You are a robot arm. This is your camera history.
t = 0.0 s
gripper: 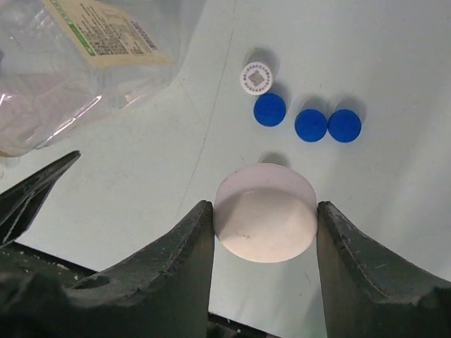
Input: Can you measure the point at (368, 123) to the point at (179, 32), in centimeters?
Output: 19.4 cm
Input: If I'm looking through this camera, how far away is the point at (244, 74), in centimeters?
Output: 34.5 cm
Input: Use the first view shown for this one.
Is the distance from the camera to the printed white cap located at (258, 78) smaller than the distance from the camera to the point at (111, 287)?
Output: no
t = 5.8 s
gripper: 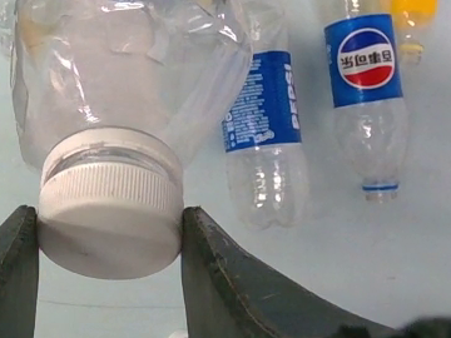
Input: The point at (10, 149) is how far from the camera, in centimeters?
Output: 38.2 cm
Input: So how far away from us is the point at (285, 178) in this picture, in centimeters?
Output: 44.6 cm
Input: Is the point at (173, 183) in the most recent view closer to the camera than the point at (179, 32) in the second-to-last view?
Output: yes
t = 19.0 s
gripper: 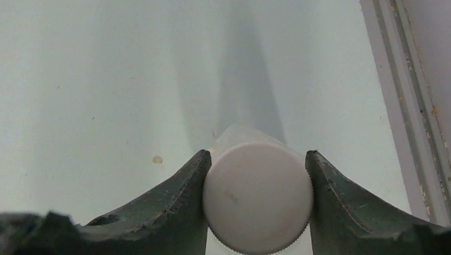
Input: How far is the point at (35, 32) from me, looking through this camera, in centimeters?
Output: 41.2 cm
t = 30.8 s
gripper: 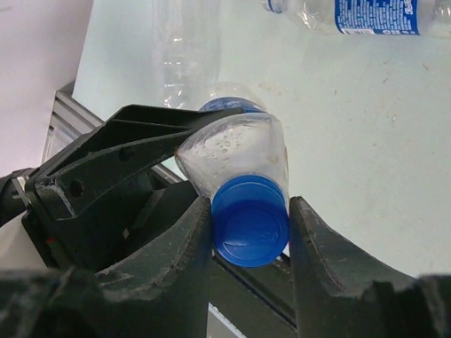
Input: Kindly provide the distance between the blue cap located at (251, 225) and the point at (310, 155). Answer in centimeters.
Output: 29.0 cm
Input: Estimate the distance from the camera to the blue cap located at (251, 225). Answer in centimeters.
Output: 13.7 cm
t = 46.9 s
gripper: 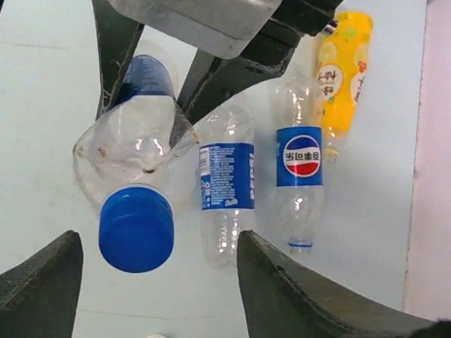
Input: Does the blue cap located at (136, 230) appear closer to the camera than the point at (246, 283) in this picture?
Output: no
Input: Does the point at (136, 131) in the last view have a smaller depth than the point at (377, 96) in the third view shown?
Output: yes
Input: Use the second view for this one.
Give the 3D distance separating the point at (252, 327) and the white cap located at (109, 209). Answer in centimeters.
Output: 6.8 cm
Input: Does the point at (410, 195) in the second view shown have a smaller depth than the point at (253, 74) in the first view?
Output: no
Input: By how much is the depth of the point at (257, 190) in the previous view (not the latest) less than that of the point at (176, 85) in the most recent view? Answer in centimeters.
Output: 35.4 cm
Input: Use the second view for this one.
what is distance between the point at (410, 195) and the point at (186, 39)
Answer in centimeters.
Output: 45.9 cm
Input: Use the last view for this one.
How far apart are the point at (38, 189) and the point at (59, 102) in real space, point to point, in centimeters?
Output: 9.4 cm
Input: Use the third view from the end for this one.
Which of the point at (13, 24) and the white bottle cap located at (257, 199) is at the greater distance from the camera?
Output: the point at (13, 24)
